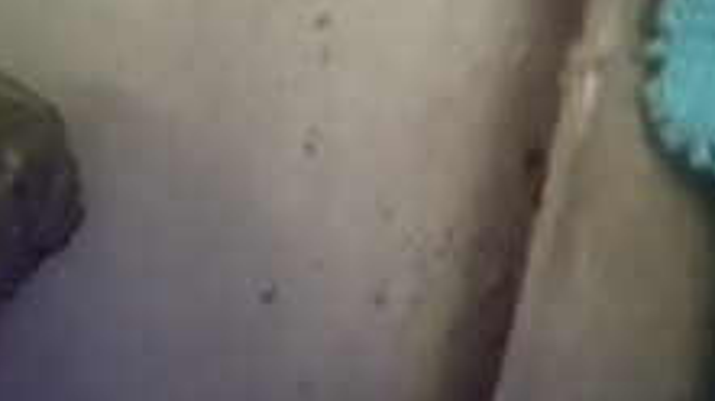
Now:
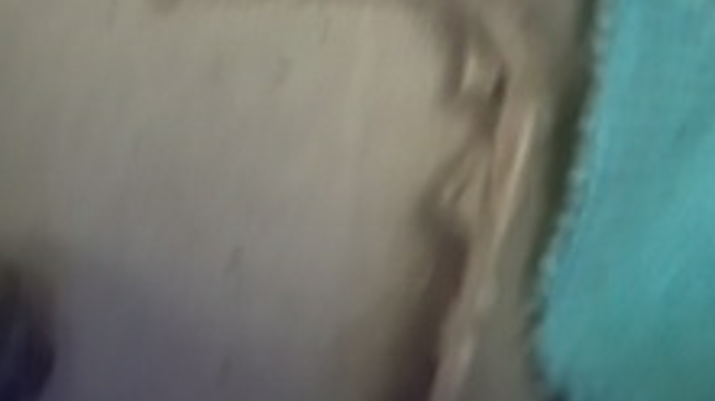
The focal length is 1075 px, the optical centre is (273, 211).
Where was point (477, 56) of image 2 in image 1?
out of view
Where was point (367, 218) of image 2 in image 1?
out of view
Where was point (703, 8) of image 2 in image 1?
out of view
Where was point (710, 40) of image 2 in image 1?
out of view
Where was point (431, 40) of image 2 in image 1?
out of view
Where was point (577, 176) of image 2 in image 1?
out of view
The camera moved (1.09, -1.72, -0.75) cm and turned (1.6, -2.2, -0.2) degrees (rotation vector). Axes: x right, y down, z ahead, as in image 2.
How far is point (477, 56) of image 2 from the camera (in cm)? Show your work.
Match in image 1: out of view, so can't triangulate
Depth by eye ≈ 9.2 cm
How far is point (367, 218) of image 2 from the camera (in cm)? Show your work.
Match in image 1: out of view, so can't triangulate
Depth by eye ≈ 9.7 cm
